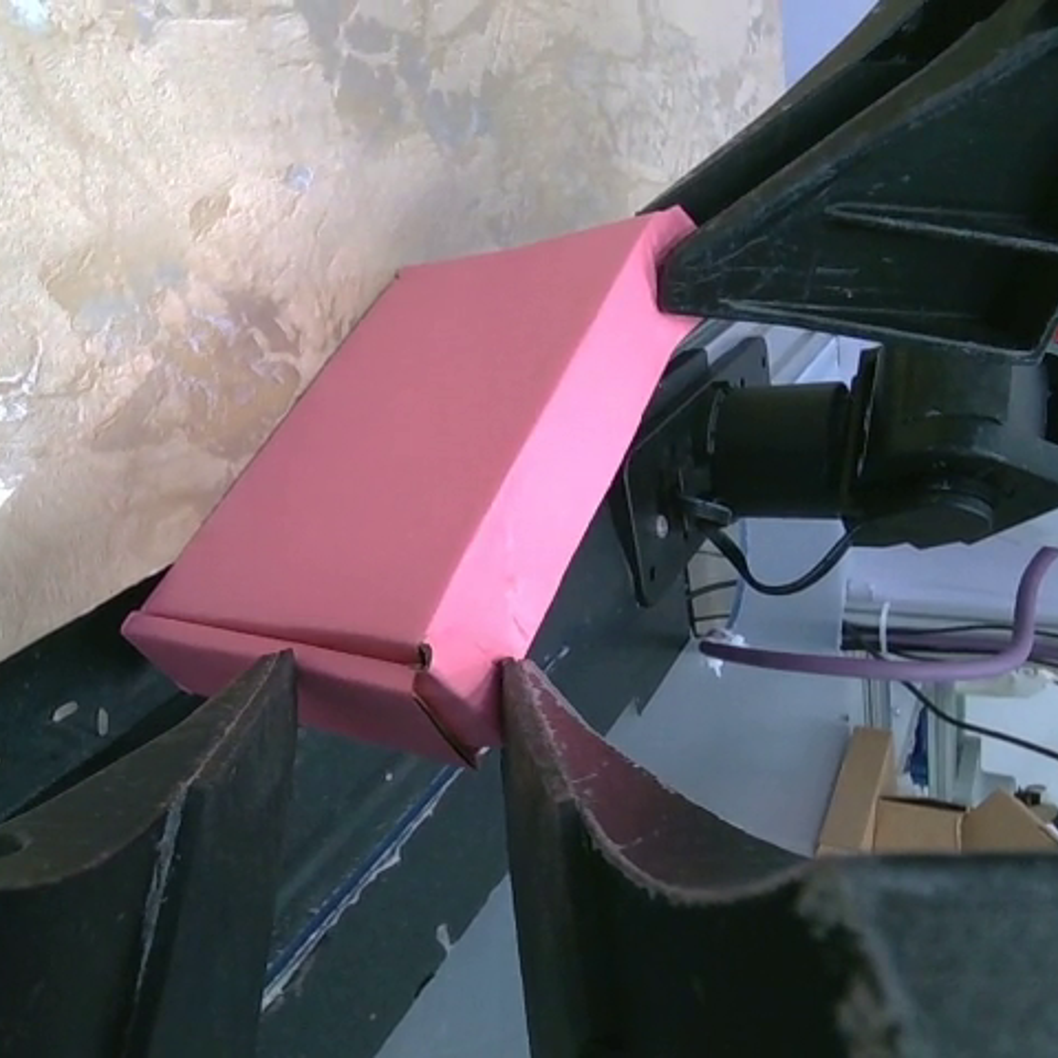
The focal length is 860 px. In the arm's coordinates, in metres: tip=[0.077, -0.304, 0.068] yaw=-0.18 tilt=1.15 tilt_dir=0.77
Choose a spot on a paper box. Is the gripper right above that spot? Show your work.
Paper box: pixel (393, 541)
Where the gripper would land: (143, 642)
Offset right in the image ≈ 0.006 m
Offset up in the image ≈ 0.023 m
Image right, in the arm's axes = (cos(yaw), sin(yaw)) = (cos(-0.18), sin(-0.18)) = (0.984, -0.179)
Image up, in the arm's axes = (-sin(yaw), cos(yaw)) = (0.179, 0.984)
Move = offset right · image right + offset up · image up = 0.006 · (0.984, -0.179) + 0.023 · (0.179, 0.984) = (0.010, 0.022) m
New position = tip + move = (0.077, -0.304) + (0.010, 0.022) = (0.087, -0.282) m
Distance to move = √(0.010² + 0.022²) = 0.024 m
Lined up (within 0.02 m)? 0.024 ≥ 0.02, so no
